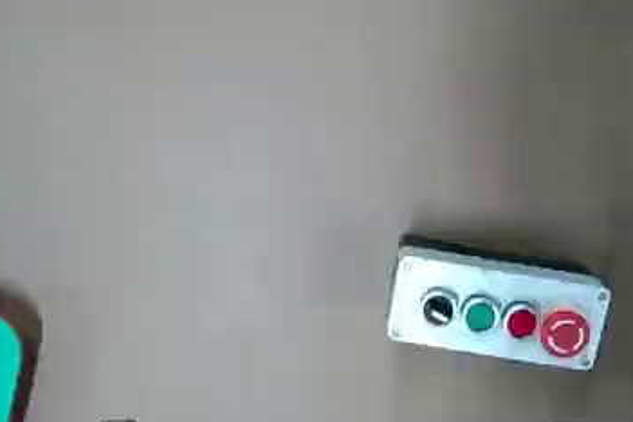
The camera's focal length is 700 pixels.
Question: Say someone nudges the red button at pixel (567,332) straight toward the middle of the picture. Would it slide left or right?
A: right B: left
Answer: B

Question: If you stood opposite the camera facing the lens, which side is the red button at pixel (567,332) on, left or right?
A: left B: right
Answer: A

